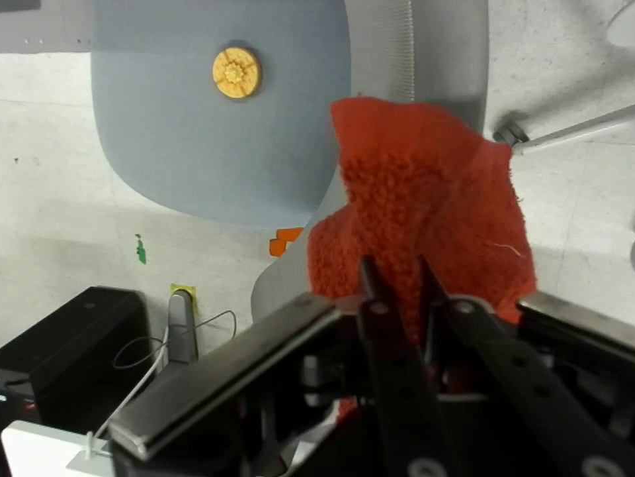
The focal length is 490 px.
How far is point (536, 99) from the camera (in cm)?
103.6
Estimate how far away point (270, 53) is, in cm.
71.0
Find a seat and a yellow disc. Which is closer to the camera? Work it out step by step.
Seat: at (175, 153), depth ≈ 79.4 cm
Yellow disc: at (236, 73), depth ≈ 71.2 cm
Comparison: 71.2 < 79.4
Closer to the camera: yellow disc
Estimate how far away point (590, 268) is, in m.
1.128
